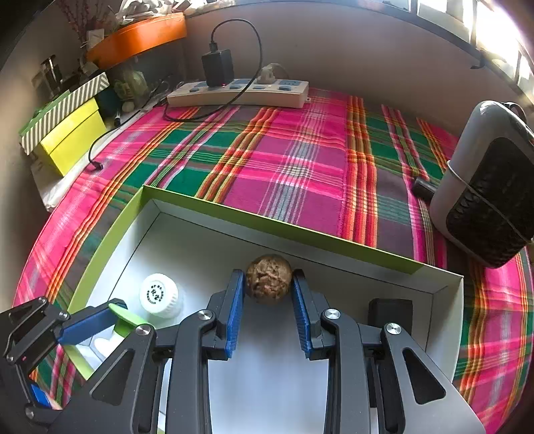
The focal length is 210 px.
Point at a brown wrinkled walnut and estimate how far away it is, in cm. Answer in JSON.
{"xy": [269, 279], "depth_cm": 10.8}
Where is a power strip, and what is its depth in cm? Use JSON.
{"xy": [266, 97], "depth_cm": 26.9}
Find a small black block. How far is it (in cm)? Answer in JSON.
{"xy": [390, 310], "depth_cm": 9.3}
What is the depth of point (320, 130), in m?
0.23
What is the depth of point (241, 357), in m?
0.10
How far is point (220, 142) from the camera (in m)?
0.22
